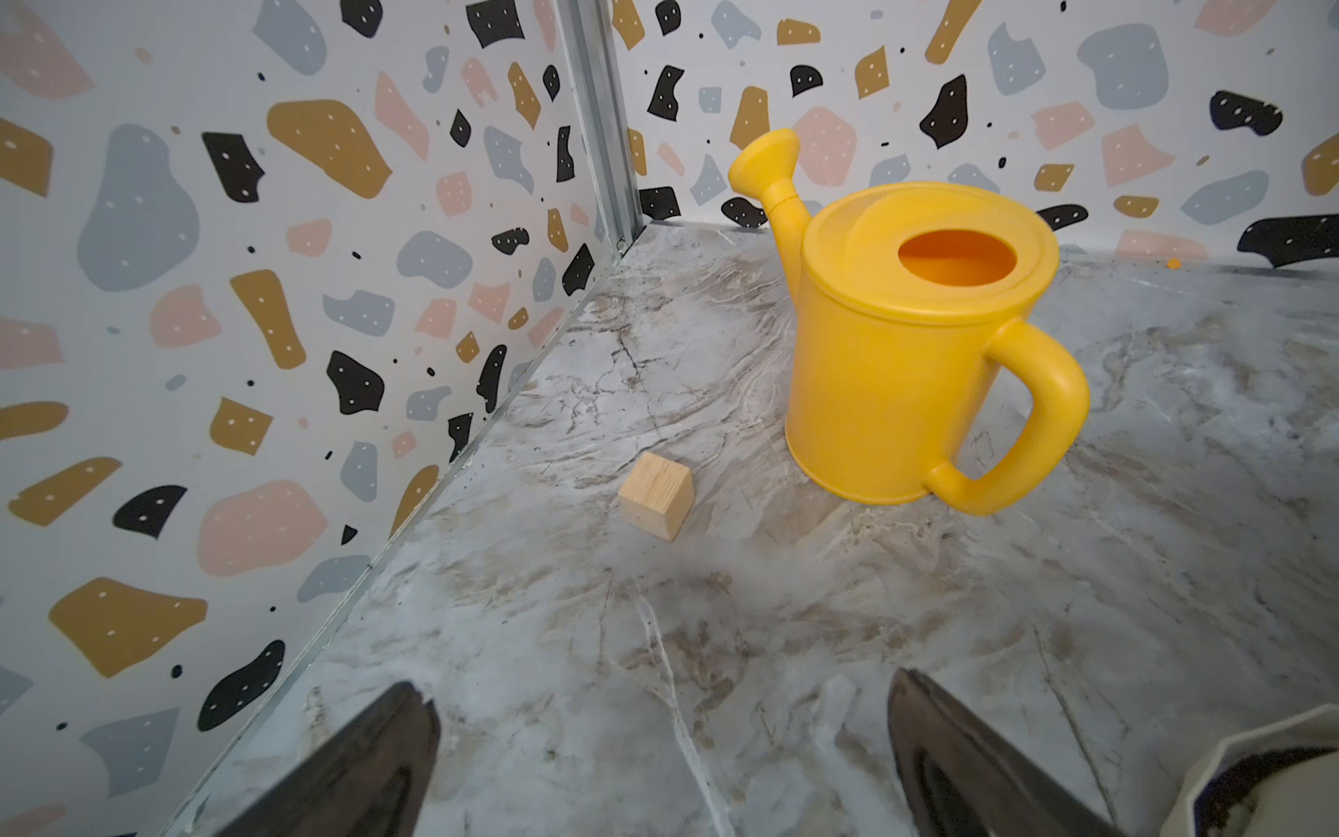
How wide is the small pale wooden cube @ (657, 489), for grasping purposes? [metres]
0.037 m
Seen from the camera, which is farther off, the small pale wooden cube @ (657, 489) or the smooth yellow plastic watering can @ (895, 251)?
the small pale wooden cube
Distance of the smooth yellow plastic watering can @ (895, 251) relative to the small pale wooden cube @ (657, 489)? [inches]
5.9 in
